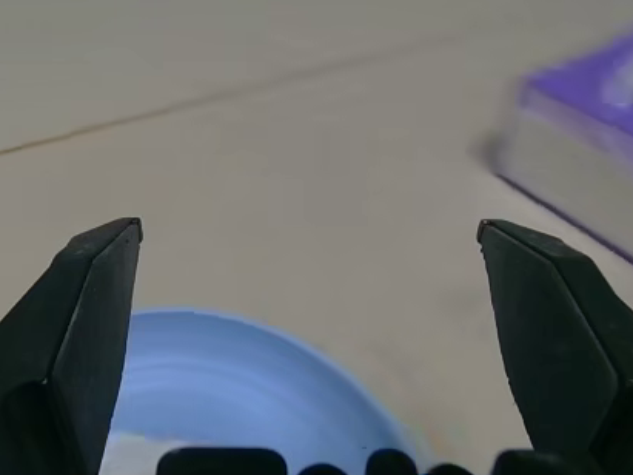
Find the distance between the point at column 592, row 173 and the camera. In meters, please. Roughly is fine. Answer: About 0.30 m from the camera.
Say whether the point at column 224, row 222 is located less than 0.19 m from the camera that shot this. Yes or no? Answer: No.
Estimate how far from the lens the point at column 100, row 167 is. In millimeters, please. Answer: 369 mm from the camera.
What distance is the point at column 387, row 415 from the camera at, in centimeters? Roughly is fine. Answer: Looks like 21 cm.
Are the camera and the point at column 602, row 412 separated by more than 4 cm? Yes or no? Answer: Yes.
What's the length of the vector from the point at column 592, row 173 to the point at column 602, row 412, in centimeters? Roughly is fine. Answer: That's roughly 24 cm.
